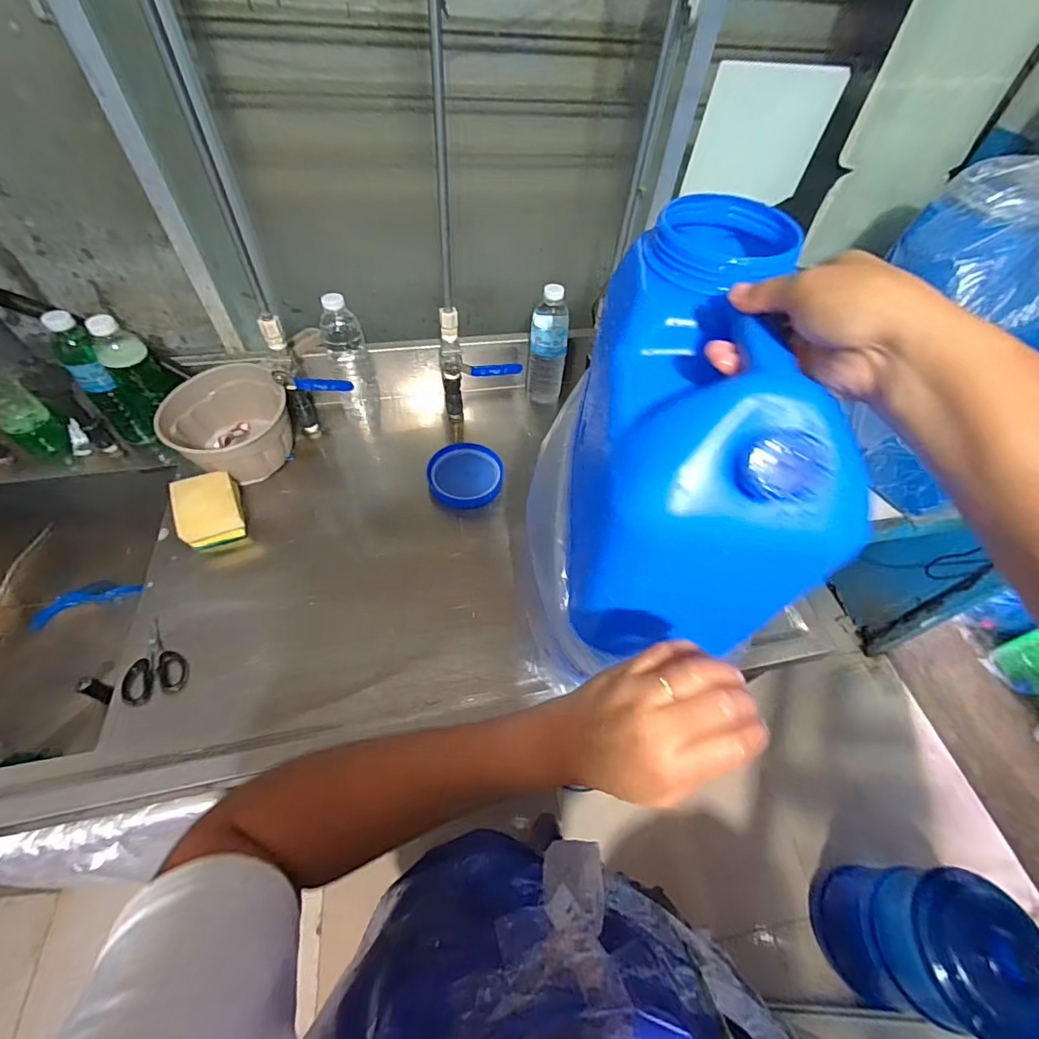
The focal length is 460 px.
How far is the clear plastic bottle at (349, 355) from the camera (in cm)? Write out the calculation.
Opposite edges: (329, 292), (373, 433)
Actual size parallel to the image plane ≈ 24.9 cm
Size in the image = √((373 − 329)² + (433 − 292)²) = 148 px
Distance = focal length × actual size ÷ size in the image = 460 × 24.9 ÷ 148 = 77.4 cm
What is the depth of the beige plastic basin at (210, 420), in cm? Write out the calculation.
Opposite edges: (154, 424), (291, 424)
Actual size parallel to the image plane ≈ 21.4 cm
Size in the image = 291 − 154 = 137 px
Distance = focal length × actual size ÷ size in the image = 460 × 21.4 ÷ 137 = 71.9 cm
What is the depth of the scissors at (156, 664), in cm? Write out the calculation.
Opposite edges: (161, 631), (121, 701)
Actual size parallel to the image plane ≈ 9.9 cm
Size in the image = √((161 − 121)² + (701 − 631)²) = 81 px
Distance = focal length × actual size ÷ size in the image = 460 × 9.9 ÷ 81 = 56.2 cm
